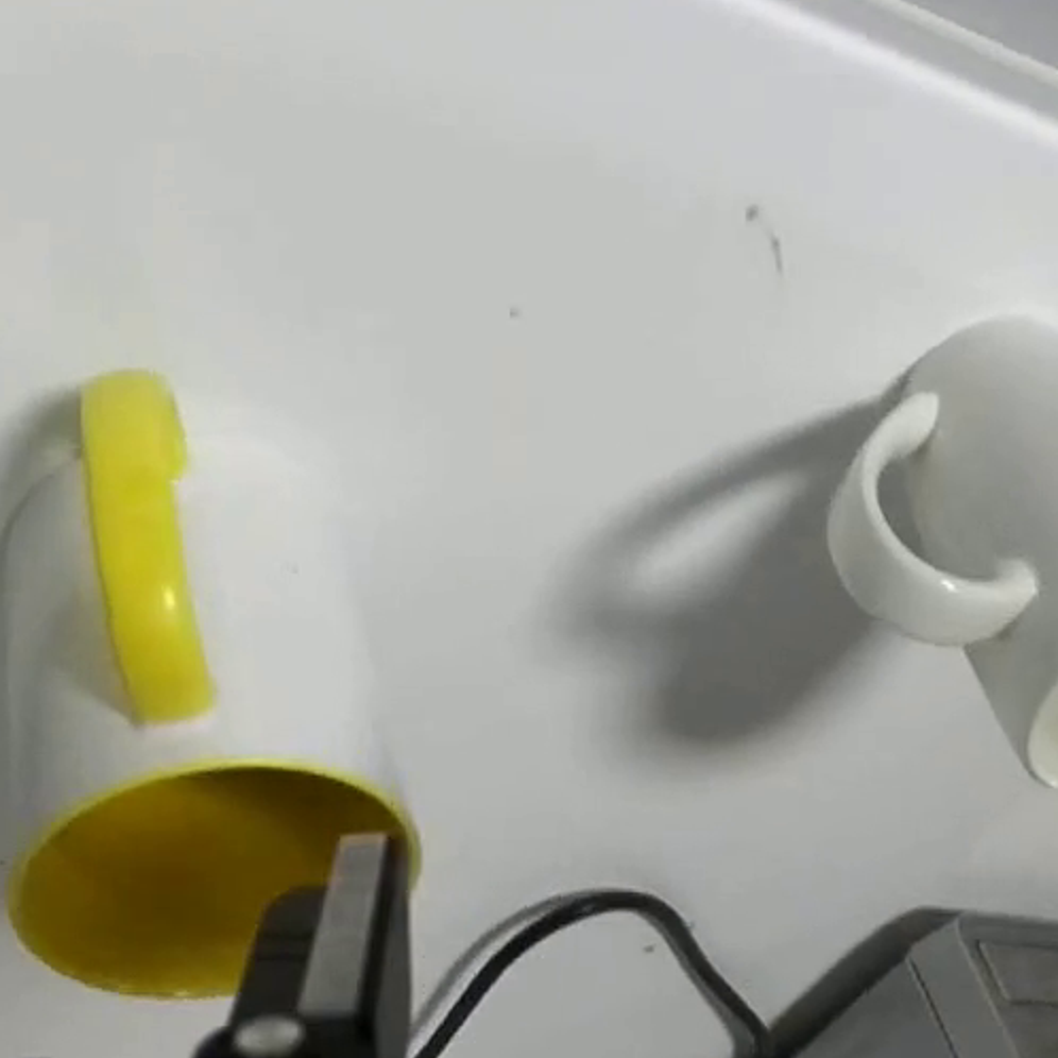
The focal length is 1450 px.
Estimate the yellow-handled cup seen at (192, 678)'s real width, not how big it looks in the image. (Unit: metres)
Roughly 0.07 m.
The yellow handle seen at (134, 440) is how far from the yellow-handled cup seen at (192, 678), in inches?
My estimate is 2 in.
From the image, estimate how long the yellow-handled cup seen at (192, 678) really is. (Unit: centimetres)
I'd guess 12 cm.
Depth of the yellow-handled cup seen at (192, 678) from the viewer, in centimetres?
26 cm, roughly.
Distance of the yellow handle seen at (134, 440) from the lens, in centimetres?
26 cm from the camera.
